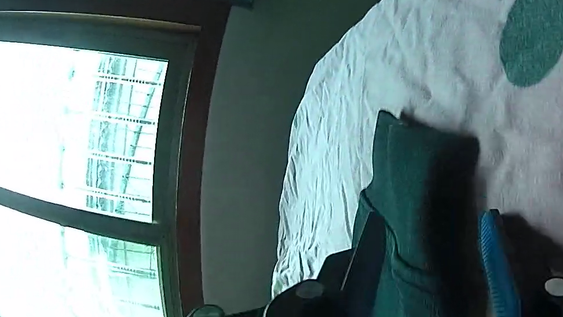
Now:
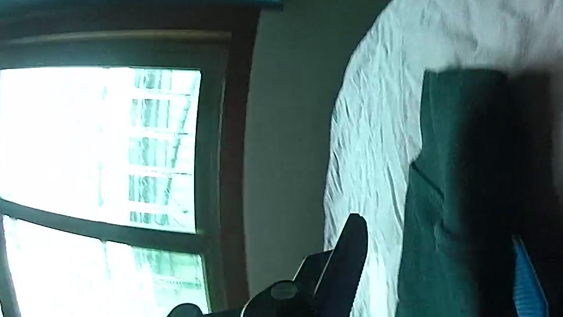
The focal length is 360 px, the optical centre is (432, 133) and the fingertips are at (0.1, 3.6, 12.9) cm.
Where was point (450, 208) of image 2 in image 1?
[404, 241]
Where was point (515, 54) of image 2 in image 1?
[460, 118]
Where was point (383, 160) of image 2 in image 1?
[338, 177]
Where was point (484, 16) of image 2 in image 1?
[439, 73]
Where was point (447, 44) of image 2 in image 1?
[403, 88]
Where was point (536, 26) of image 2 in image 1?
[480, 98]
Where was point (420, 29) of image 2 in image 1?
[382, 65]
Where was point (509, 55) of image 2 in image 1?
[456, 117]
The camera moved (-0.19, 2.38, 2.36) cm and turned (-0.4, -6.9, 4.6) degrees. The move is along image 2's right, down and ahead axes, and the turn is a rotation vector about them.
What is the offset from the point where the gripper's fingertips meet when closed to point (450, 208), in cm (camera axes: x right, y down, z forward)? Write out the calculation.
Match in image 1: (404, 241)
Lens distortion: too large to triangulate
Depth by eye ≈ 13.5 cm
Right of the camera = (x - centre x) · depth / focal length = (450 - 432) · 13.5 / 360 = 0.7 cm
Down from the camera = (y - centre y) · depth / focal length = (208 - 133) · 13.5 / 360 = 2.8 cm
Offset = (right, down, depth) - fingertips = (0.7, 2.8, 13.5) - (0.1, 3.6, 12.9) = (0.6, -0.8, 0.6) cm
Between the fingers? maybe
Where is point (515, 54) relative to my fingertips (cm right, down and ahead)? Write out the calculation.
Match in image 1: (460, 118)
Lens distortion: small
With the camera's turn undone = (460, 118) rotated by (0.4, 6.9, -4.6) degrees = (503, 111)
Disparity in y = 111 - 54 = 57 px
Pixels from centre = 111 - 133 = -22 px
Depth = (focal length · move down - pixels from centre · move ahead) / disparity = (360 · 2.38 - (-22) · 2.36) / 57 = (856.8 - (-51.92)) / 57 = 908.72 / 57 = 15.9 cm
Right of the camera ≈ 3.8 cm
Down from the camera ≈ -3.6 cm
Offset = (right, down, depth) - fingertips = (3.8, -3.6, 15.9) - (0.1, 3.6, 12.9) = (3.7, -7.2, 3.0) cm
Between the fingers? no
